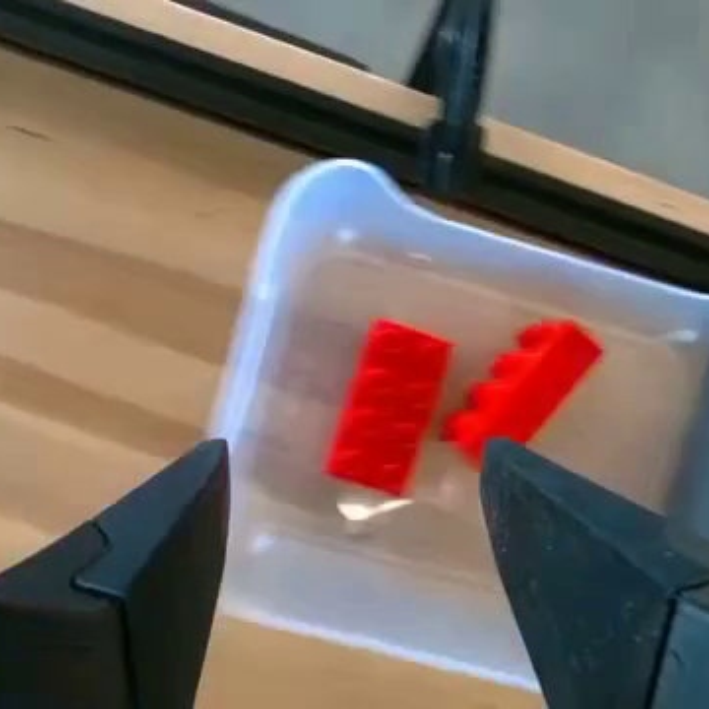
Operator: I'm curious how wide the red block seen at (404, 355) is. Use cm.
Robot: 3.2 cm
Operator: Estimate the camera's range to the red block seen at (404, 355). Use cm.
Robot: 24.7 cm
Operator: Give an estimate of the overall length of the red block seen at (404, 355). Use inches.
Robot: 2.5 in
